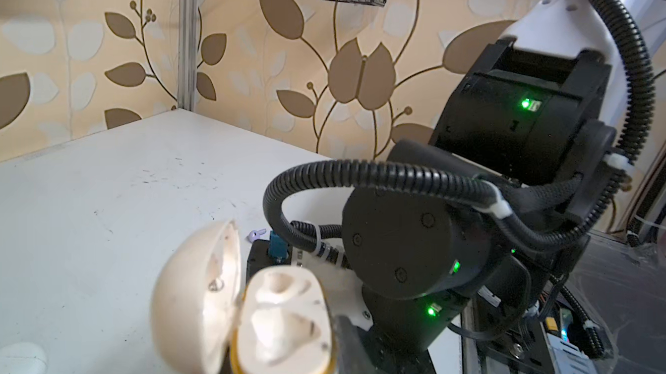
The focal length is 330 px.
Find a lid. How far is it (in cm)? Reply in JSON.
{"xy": [193, 310], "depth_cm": 6.3}
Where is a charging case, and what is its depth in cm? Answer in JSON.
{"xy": [272, 330], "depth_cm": 7.1}
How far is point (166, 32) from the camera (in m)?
0.84
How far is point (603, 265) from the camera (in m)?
0.52
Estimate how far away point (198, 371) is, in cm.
6.4
